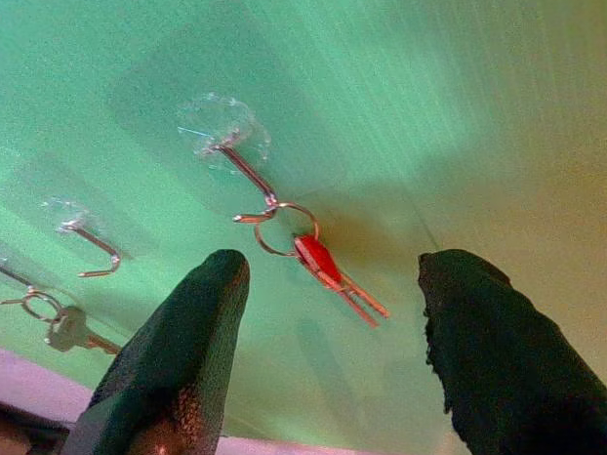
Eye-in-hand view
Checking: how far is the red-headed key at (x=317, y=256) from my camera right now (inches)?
4.9 in.
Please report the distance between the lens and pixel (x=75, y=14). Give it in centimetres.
9.0 cm.
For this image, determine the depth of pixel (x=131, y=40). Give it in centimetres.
9.3 cm.
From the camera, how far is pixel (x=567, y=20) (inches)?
2.8 in.
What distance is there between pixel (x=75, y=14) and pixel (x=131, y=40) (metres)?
0.013 m.
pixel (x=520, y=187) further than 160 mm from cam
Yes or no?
No.
